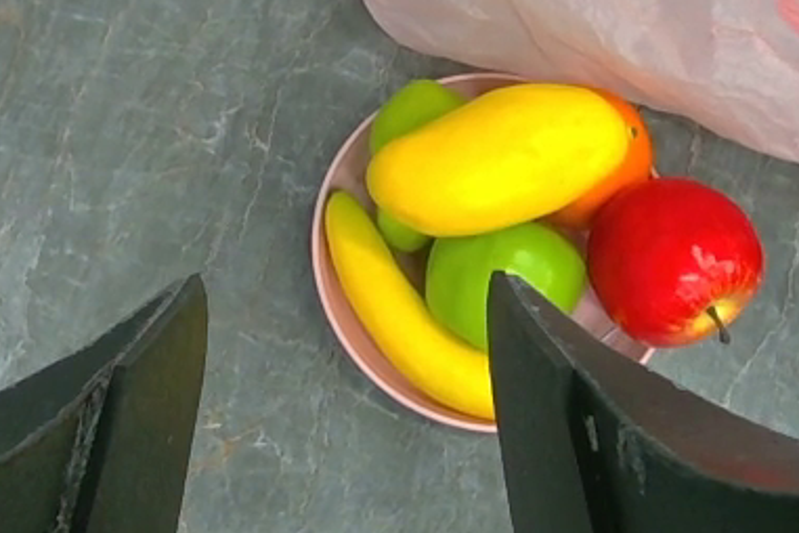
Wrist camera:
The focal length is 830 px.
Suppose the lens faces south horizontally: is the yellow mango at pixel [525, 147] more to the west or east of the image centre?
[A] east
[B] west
B
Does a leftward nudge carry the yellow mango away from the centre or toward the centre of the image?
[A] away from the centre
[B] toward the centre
B
